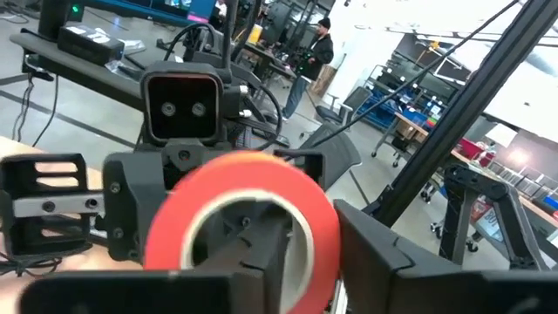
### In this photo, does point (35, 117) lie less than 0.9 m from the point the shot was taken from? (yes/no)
no

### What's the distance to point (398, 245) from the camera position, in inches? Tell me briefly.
Along the camera's viewing axis, point (398, 245) is 2.7 in out.

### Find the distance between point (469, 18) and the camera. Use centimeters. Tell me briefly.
Looking through the camera, point (469, 18) is about 399.5 cm away.

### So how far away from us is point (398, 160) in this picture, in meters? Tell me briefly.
The camera is separated from point (398, 160) by 5.465 m.

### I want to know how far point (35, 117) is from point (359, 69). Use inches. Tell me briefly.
The real-world distance between point (35, 117) and point (359, 69) is approximately 183.8 in.

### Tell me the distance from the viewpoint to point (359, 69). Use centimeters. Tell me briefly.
Relative to the camera, point (359, 69) sits at a depth of 513.9 cm.

